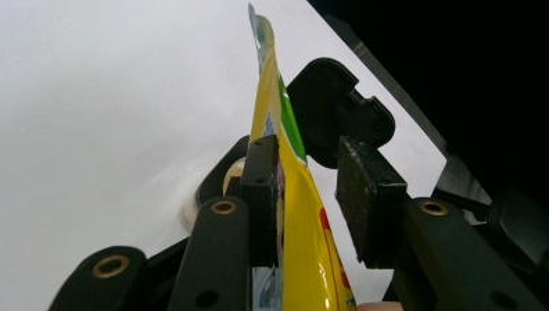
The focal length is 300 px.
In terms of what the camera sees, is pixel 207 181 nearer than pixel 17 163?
Yes

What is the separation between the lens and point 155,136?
28.1cm

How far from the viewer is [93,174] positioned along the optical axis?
24.9 centimetres

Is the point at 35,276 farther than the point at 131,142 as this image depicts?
No

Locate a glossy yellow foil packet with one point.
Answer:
(298, 220)

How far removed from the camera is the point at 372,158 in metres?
0.091

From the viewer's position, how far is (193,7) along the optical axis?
1.135 feet

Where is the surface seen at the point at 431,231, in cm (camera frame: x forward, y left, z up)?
(6.5, -3.5, -1.7)

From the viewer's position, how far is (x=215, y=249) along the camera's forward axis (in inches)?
2.37

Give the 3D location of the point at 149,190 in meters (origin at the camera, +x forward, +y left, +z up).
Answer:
(0.263, 0.109, -0.031)

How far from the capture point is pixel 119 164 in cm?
26.0

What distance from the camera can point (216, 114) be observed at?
316 mm

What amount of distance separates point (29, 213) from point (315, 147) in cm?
21.7

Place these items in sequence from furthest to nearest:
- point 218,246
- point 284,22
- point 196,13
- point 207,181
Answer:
point 284,22 > point 196,13 > point 207,181 > point 218,246

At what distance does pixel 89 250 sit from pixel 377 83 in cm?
40.4

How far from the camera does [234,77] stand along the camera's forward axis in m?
0.340

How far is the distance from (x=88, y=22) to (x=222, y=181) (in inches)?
8.52

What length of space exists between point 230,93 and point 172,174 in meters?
0.111
